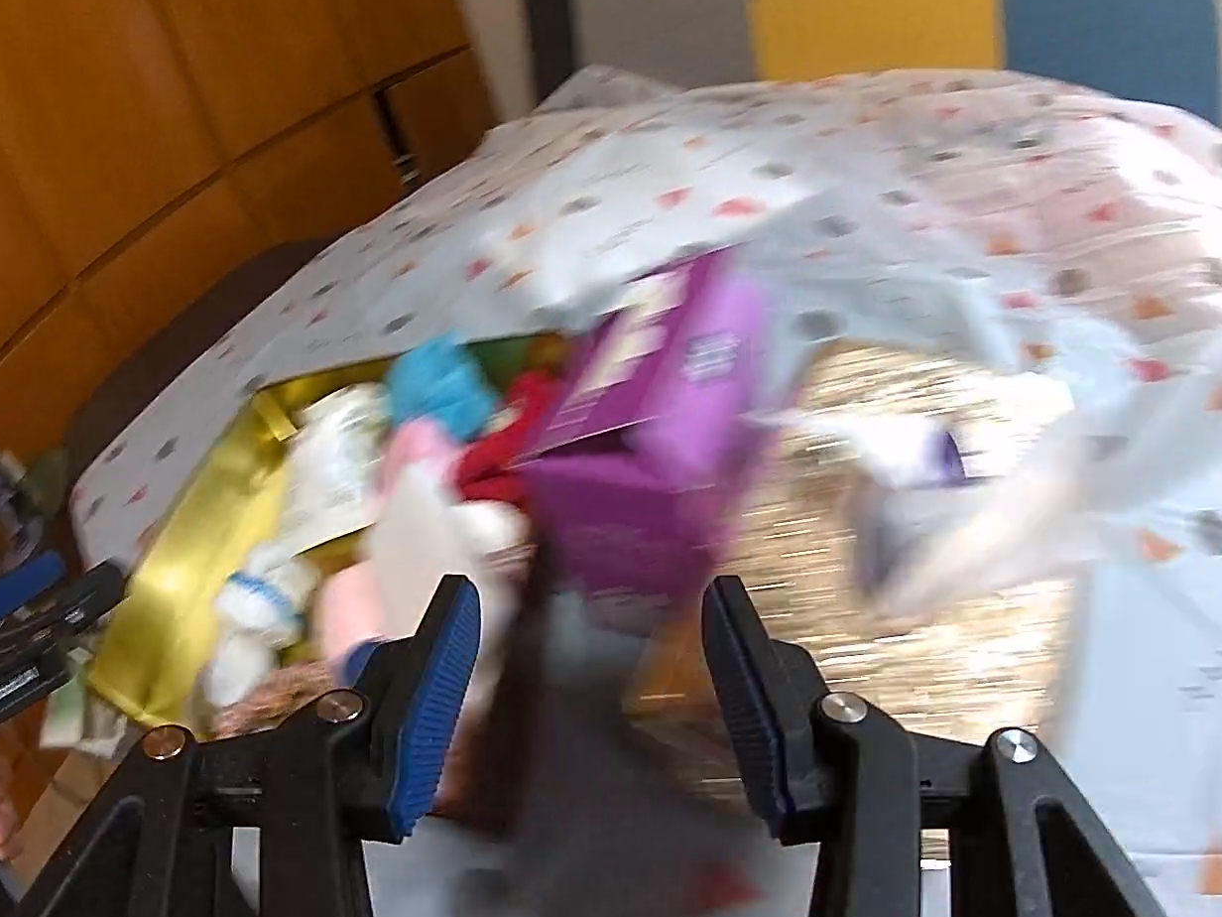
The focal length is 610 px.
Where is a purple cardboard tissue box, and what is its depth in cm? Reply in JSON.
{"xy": [639, 465], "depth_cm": 18.2}
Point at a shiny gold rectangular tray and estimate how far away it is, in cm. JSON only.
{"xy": [159, 640], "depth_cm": 31.3}
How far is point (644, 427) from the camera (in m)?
0.17
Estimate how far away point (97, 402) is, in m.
0.73
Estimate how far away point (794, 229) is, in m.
0.49
